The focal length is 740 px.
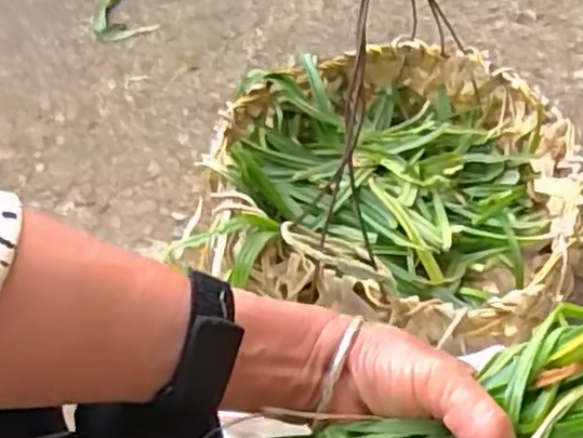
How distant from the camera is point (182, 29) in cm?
125.1

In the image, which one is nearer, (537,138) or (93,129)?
(537,138)

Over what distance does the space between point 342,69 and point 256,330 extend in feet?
2.276

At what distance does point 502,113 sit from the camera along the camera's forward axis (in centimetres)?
91.8

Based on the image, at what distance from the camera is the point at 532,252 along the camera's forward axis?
80.8cm

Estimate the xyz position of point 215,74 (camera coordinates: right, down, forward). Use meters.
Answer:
(-0.117, -0.225, 1.151)

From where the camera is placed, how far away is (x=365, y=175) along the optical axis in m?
0.874

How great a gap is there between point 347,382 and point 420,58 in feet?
2.218

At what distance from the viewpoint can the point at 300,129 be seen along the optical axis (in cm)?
94.1

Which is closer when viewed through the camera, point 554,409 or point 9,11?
point 554,409

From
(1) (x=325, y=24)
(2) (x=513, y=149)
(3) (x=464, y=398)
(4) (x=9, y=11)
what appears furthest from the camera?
(4) (x=9, y=11)

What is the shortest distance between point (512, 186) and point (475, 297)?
16.4cm

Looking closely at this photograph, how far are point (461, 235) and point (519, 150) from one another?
14.8 cm

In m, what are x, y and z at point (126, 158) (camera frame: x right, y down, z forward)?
(-0.227, -0.085, 1.045)

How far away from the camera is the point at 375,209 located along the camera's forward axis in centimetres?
82.4

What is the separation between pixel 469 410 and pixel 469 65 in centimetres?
68.1

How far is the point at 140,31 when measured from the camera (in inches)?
48.55

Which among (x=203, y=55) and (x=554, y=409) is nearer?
(x=554, y=409)

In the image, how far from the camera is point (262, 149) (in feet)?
2.919

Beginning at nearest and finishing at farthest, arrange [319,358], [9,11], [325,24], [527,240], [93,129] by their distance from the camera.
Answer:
[319,358], [527,240], [93,129], [325,24], [9,11]

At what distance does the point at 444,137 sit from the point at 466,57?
10.7cm

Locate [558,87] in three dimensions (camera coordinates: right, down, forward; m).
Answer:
(0.390, -0.193, 1.041)

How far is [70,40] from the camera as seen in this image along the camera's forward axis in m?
1.266
